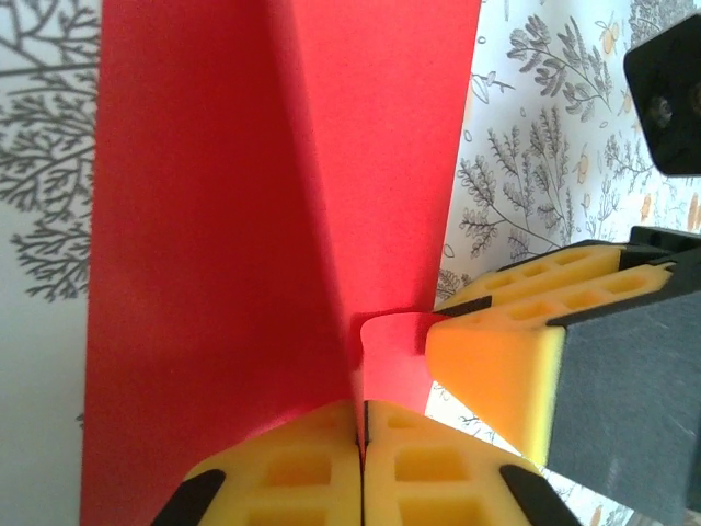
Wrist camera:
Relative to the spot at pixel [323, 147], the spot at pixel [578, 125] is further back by 10 cm.
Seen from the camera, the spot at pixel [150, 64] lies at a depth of 7 cm.
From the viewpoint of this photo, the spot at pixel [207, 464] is 6 cm away.
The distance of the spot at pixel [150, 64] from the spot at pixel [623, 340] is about 11 cm.
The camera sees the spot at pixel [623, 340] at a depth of 9 cm.
